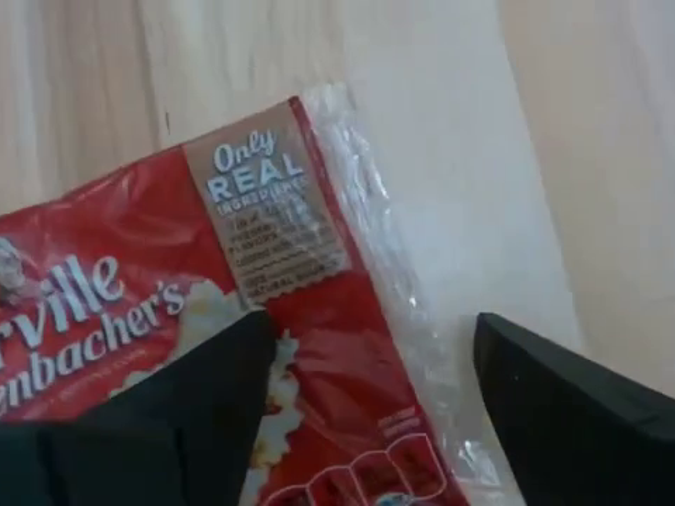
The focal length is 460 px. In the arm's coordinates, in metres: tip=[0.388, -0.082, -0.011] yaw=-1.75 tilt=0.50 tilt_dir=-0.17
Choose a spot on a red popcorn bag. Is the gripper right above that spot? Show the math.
Red popcorn bag: at (48, 304)
Going straight down, the gripper lands at: (375, 332)
Error right in the picture ≈ -0.073 m
Error up in the picture ≈ 0.006 m
Picture right, in the arm's axes = (cos(yaw), sin(yaw)) = (cos(-1.75), sin(-1.75)) = (-0.178, -0.984)
Picture up, in the arm's axes = (-sin(yaw), cos(yaw)) = (0.984, -0.178)
Move = error right × picture right + error up × picture up = -0.073 × (-0.178, -0.984) + 0.006 × (0.984, -0.178) = (0.019, 0.071) m
New position = tip + move = (0.388, -0.082) + (0.019, 0.071) = (0.407, -0.011) m
Length of the move = √(0.019² + 0.071²) = 0.073 m
Lined up (within 0.02 m)? 0.073 ≥ 0.02, so no
